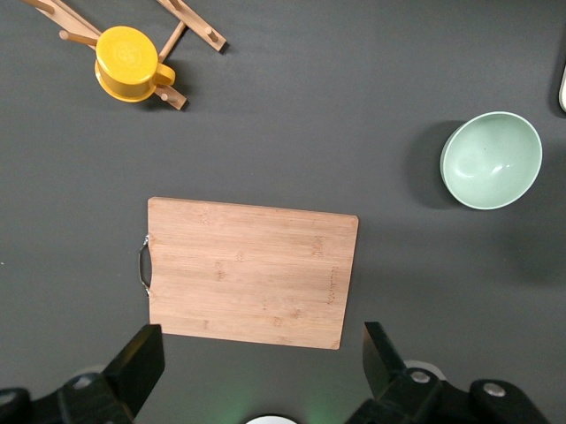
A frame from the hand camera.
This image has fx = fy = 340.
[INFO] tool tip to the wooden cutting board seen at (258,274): 404 mm
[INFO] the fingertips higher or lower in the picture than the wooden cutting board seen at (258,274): lower
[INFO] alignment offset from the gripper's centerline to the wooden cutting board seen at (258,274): left by 35 mm, then down by 69 mm
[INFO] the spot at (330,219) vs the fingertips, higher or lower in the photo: higher
